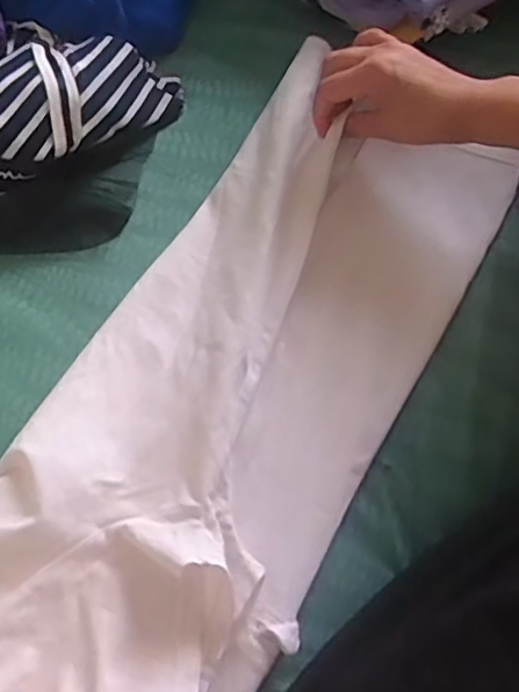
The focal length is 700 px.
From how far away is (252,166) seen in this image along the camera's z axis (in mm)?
556

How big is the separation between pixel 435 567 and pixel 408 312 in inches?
6.79

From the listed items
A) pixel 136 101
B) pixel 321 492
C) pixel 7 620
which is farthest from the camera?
pixel 136 101

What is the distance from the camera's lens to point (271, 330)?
0.514 metres

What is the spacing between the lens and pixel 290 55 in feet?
2.012

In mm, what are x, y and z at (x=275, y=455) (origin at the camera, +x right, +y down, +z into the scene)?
(8, 69, 510)

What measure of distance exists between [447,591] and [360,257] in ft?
0.779

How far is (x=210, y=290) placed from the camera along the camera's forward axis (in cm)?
53.2

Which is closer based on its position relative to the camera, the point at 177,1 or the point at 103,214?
the point at 103,214

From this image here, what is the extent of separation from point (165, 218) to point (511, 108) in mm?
267

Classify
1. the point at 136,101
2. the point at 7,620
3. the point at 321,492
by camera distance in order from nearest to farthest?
the point at 7,620
the point at 321,492
the point at 136,101

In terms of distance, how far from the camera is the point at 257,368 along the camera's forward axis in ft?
1.664

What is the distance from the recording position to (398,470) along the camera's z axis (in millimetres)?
533

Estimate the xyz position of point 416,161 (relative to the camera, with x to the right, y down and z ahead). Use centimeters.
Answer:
(13.1, -15.6, 59.2)

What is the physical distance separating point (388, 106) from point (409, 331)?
0.168 meters

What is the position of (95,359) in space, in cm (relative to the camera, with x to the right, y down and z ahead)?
(-11.7, 0.8, 50.1)

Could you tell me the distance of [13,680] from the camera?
1.473 feet

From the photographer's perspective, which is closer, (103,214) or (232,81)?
(103,214)

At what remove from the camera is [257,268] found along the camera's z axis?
517mm

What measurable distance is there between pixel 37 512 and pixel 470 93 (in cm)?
39.9

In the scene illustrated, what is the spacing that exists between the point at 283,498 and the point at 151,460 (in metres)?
0.090

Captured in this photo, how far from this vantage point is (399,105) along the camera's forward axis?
49.6 centimetres

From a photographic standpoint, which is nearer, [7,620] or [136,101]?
[7,620]
